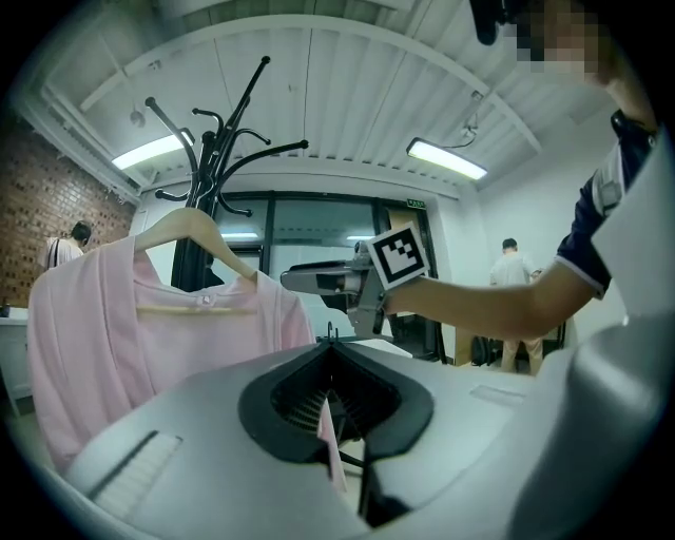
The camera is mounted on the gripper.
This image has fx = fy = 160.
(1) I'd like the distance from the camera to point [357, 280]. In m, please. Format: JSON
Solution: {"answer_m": 0.20}
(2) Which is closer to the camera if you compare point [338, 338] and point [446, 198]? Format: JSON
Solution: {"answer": "point [338, 338]"}
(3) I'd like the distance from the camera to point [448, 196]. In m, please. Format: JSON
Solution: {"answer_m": 2.28}
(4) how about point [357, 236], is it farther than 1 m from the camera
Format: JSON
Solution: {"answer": true}
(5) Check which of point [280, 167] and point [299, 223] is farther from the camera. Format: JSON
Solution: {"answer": "point [299, 223]"}
